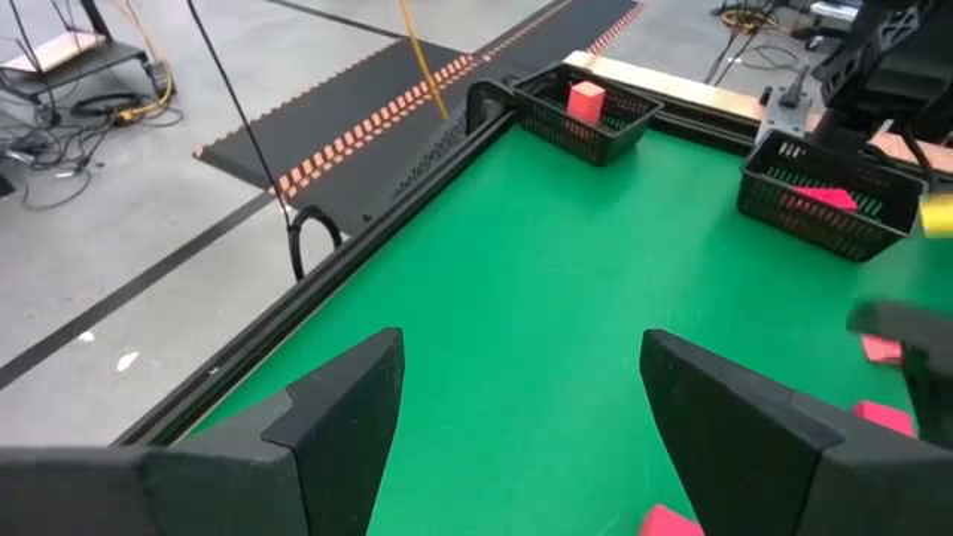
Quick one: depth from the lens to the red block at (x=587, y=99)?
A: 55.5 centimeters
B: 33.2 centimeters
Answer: A: 55.5 centimeters
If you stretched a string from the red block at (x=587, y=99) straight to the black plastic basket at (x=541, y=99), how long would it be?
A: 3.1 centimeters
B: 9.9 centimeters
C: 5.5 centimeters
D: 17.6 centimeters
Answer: B: 9.9 centimeters
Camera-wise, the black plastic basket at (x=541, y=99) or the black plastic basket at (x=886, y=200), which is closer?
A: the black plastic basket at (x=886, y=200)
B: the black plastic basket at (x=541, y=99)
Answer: A: the black plastic basket at (x=886, y=200)
